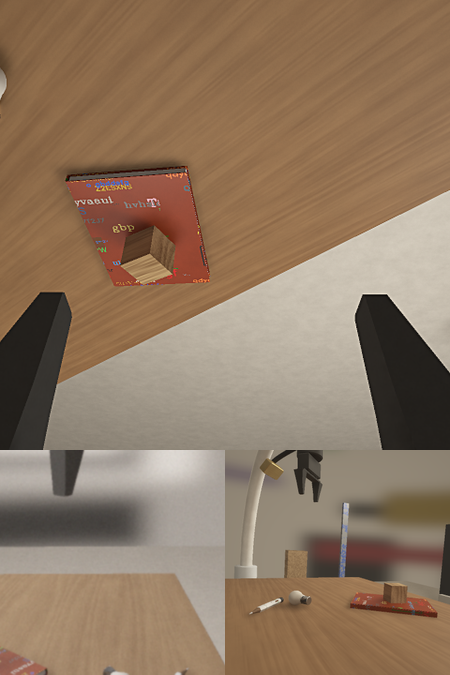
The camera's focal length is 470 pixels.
From the book at pixel <138, 210>, how far is the surface at <446, 136>? -> 28.9 centimetres
How much is the distance from the block at pixel <148, 255> to the surface at <68, 253>? -> 13.0 centimetres
Compared to the surface at <60, 46>, how much farther from the lens is the block at pixel <148, 255>? -> 10.7 centimetres
Can you tell how far the surface at <68, 253> is from the camera? -> 53.6 centimetres
Relative to the camera, is the book at pixel <138, 210> farther off than the surface at <420, 214>? Return a boolean. -> false
